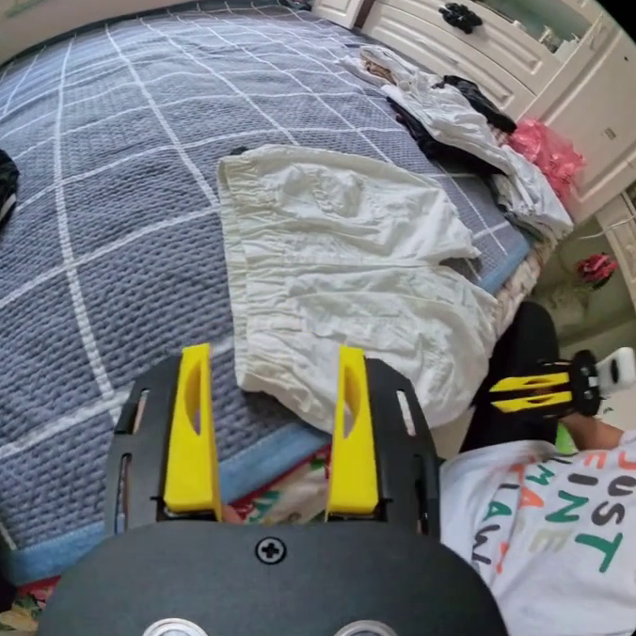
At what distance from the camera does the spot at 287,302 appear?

24.4 cm

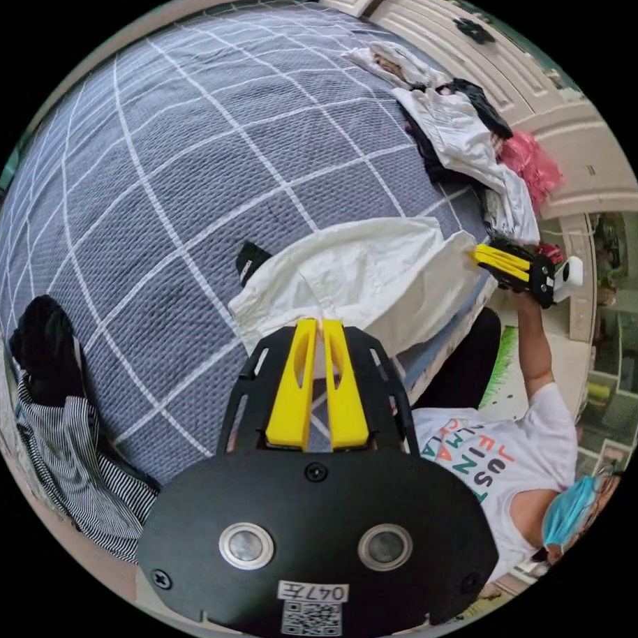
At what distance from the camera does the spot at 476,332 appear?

43.8 cm

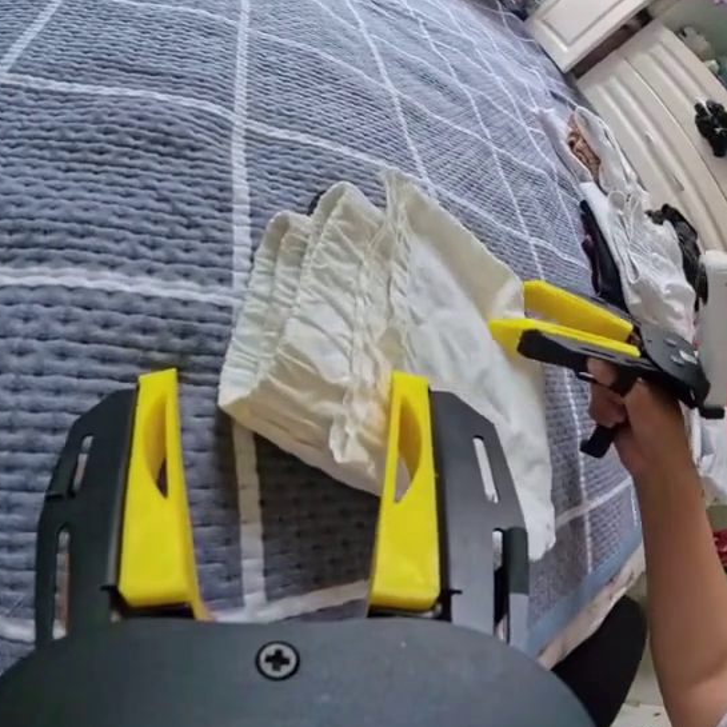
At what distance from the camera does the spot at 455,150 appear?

39.7 cm

